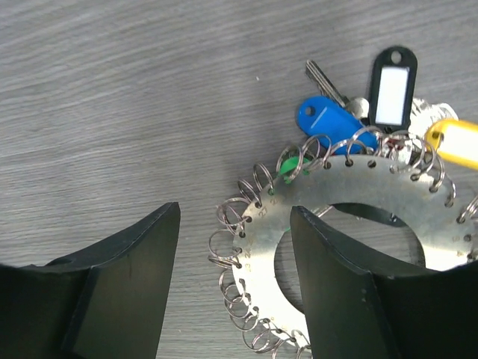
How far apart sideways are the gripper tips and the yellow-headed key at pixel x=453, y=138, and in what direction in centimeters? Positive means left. -11.7
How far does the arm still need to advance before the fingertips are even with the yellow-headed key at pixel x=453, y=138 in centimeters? 3.5
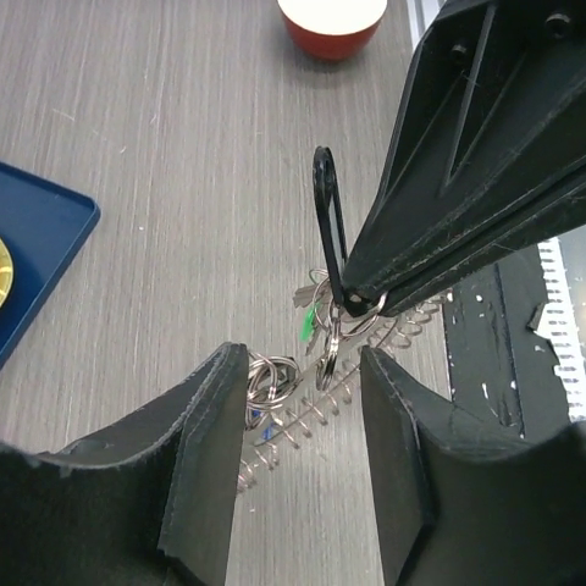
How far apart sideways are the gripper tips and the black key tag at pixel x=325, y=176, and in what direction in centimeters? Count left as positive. -0.6
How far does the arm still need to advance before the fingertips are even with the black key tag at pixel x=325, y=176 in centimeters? 1.4
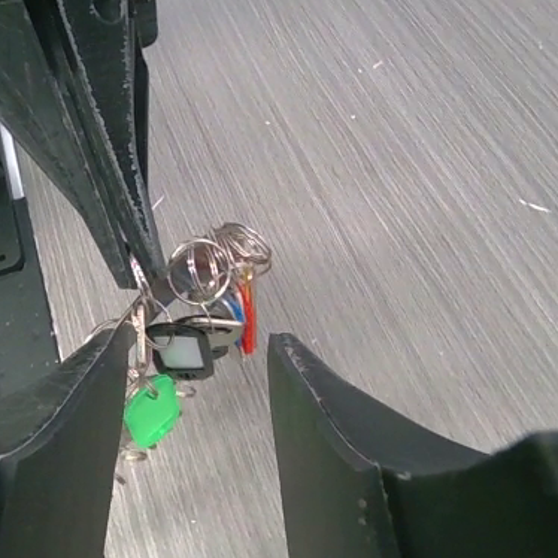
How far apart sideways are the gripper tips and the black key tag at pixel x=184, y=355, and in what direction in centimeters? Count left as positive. 0.4
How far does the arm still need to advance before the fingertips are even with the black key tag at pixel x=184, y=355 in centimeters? 1.3
